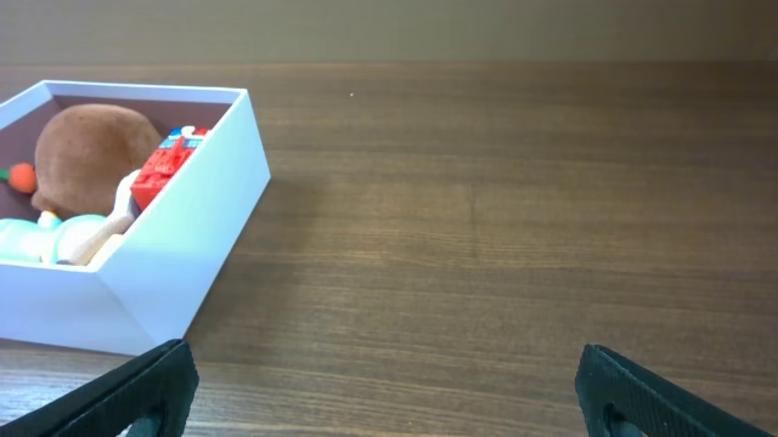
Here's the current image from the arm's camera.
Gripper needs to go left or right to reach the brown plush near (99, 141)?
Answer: Left
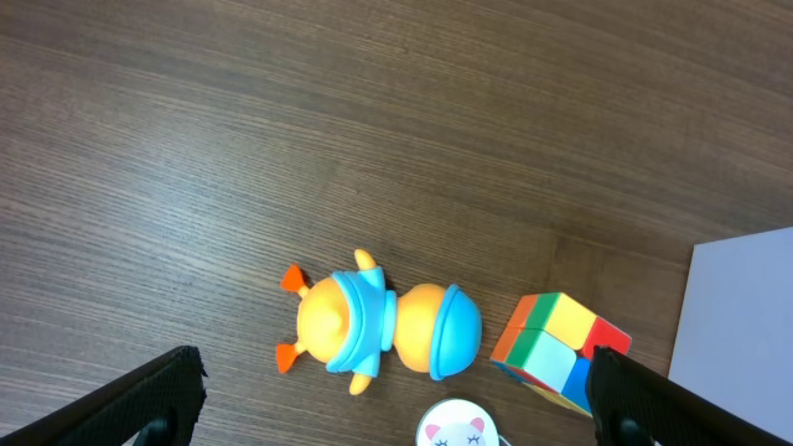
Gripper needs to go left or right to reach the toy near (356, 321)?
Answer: Left
